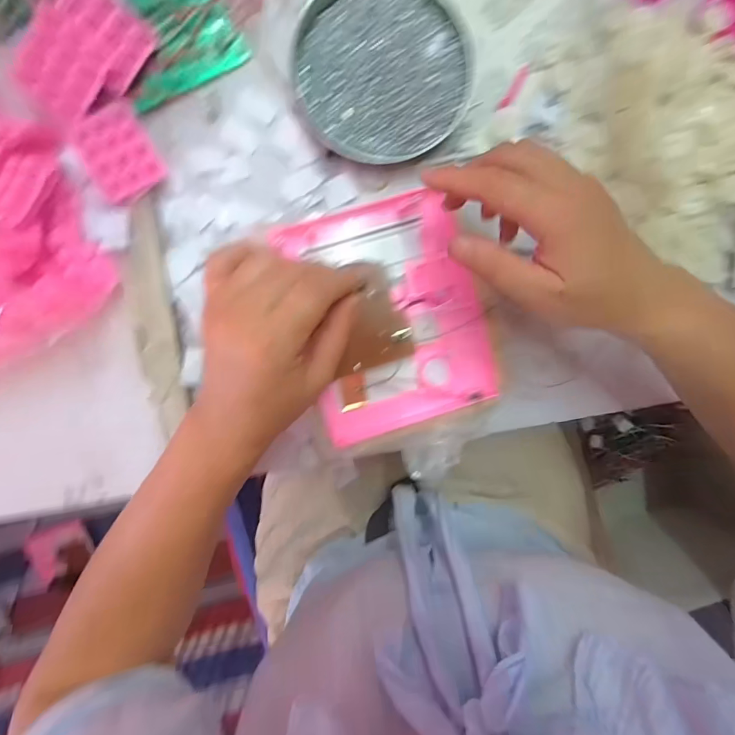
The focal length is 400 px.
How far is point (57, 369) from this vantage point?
1.002ft

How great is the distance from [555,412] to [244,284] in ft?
0.928

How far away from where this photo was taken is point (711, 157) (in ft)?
1.075

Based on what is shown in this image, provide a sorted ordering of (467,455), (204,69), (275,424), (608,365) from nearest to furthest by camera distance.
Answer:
(275,424), (204,69), (608,365), (467,455)

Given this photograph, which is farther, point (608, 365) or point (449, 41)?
point (608, 365)

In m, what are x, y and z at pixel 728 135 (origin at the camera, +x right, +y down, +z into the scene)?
(0.286, -0.185, 0.327)

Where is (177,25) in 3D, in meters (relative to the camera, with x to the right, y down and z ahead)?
(-0.142, -0.255, 0.294)

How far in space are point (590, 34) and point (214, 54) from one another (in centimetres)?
29.9

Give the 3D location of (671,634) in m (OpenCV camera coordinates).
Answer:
(0.163, 0.143, 0.223)

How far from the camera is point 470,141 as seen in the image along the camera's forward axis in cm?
33.3

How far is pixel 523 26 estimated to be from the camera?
32.7cm

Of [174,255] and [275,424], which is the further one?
[174,255]

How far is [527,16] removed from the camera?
0.327 meters

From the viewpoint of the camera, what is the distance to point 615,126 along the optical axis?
33.0 cm

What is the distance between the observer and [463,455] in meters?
0.417

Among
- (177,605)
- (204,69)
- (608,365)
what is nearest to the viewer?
(177,605)

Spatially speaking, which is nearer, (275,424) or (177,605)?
(275,424)

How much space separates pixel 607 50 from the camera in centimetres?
32.7

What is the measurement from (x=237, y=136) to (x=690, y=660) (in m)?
0.438

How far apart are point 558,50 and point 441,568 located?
0.412 m

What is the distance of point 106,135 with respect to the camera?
29.1 cm

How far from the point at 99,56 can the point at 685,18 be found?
0.451m

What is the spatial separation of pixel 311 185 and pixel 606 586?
351mm
